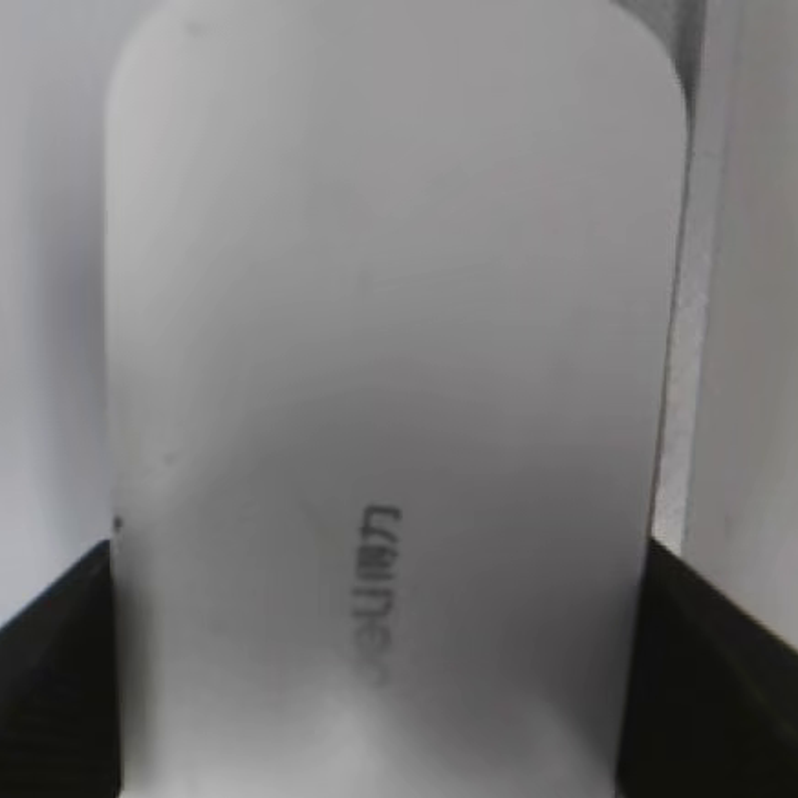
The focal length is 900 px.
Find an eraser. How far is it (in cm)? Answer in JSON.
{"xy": [392, 421], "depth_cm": 9.8}
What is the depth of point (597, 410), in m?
0.10
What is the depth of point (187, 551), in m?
0.10
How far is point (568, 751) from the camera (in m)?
0.11
